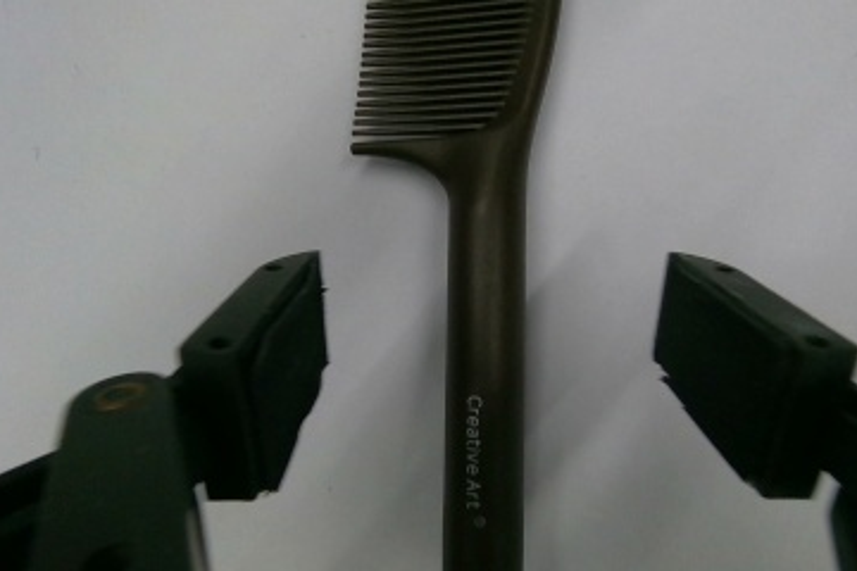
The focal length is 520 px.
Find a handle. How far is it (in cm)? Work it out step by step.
Pixel: (489, 203)
Endpoints: (449, 369), (522, 370)
Size in the image = √((522 - 449)² + (370 - 369)²) = 73 px
Real size ≈ 1.7 cm
Depth = focal length · real size / size in the image = 520 · 1.7 / 73 = 12.1 cm
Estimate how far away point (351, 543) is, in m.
0.137
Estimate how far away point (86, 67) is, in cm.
14.9
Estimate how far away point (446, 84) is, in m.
0.129
